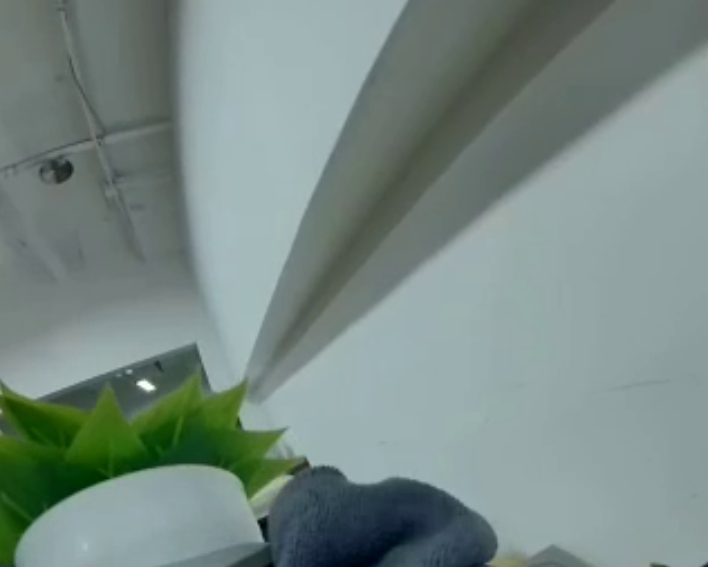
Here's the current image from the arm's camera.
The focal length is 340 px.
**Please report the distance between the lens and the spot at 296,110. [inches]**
Approximately 22.6 in

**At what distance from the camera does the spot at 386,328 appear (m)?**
Approximately 0.801 m

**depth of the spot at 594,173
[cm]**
Approximately 35.0 cm

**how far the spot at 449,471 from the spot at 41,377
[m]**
Approximately 3.620 m

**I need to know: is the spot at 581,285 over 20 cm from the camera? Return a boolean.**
True

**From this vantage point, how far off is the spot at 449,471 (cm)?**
Approximately 66.9 cm

